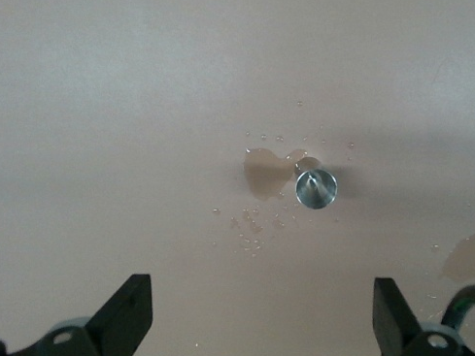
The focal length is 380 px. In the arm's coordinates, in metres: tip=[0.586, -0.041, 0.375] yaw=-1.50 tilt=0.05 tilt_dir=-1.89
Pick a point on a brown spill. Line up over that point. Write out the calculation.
Brown spill: pixel (269, 172)
Going straight down, the gripper lands at: (267, 169)
Offset right in the picture ~ 0.003 m
Offset up in the picture ~ -0.004 m
Picture right, in the arm's axes = (cos(yaw), sin(yaw)) = (cos(-1.50), sin(-1.50)) = (0.071, -0.997)
Picture up, in the arm's axes = (-sin(yaw), cos(yaw)) = (0.997, 0.071)
Move = offset right * picture right + offset up * picture up = 0.003 * (0.071, -0.997) + (-0.004) * (0.997, 0.071) = (-0.004, -0.003) m
Goal = tip + move = (0.586, -0.041) + (-0.004, -0.003) = (0.582, -0.044) m
Length of the move = sqrt((-0.004)**2 + (-0.003)**2) = 0.005 m
Already lined up (within 0.02 m)? 0.005 < 0.02, so yes
